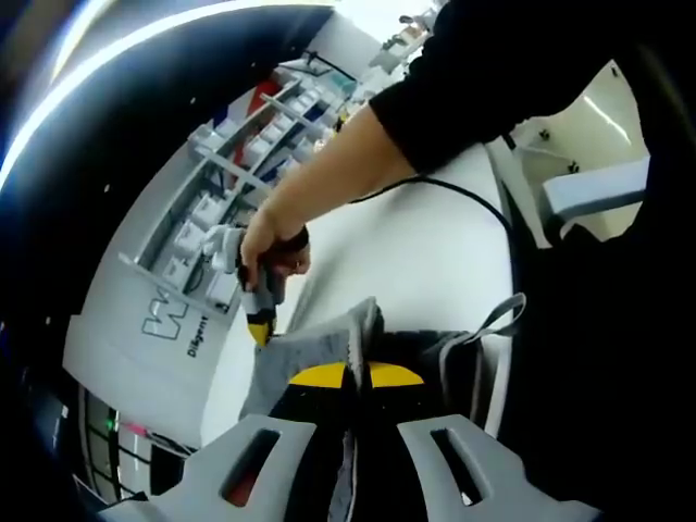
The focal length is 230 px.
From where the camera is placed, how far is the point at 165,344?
6.128 ft

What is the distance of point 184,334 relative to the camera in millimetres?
2047

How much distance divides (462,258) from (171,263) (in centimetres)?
251.2

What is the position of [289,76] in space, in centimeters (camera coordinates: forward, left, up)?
(352.8, 127.9, 379.5)

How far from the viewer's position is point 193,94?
1914 mm

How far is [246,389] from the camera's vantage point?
40.1 centimetres

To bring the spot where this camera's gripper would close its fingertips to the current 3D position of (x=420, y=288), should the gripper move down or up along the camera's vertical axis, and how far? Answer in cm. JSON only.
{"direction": "up", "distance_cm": 2.9}

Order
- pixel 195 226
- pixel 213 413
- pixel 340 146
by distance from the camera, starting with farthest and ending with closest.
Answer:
pixel 195 226 > pixel 213 413 > pixel 340 146

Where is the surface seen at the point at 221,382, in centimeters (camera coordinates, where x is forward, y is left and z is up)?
(68.2, 49.2, -45.9)

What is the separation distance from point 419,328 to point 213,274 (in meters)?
2.910

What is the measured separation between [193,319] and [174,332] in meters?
0.298

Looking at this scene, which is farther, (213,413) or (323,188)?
(213,413)

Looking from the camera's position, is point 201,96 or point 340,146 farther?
point 201,96

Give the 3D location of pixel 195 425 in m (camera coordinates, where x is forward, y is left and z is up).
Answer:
(1.690, 1.823, -1.923)

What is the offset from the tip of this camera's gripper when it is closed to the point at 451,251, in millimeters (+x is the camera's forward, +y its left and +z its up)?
(38, -78, 57)

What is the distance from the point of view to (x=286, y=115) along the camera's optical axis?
10.061 ft

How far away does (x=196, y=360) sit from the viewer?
203.6 cm

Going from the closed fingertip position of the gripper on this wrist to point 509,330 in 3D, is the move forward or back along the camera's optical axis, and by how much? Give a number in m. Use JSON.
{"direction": "back", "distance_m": 0.042}

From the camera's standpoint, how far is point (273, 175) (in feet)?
11.068

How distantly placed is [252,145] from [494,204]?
3.174m

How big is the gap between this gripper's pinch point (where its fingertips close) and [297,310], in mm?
256

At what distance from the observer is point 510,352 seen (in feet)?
0.312

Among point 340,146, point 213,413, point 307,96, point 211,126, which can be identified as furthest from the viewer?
point 307,96

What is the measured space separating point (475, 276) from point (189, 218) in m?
2.523

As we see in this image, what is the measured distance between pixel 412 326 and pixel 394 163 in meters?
0.173

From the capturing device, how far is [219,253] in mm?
309
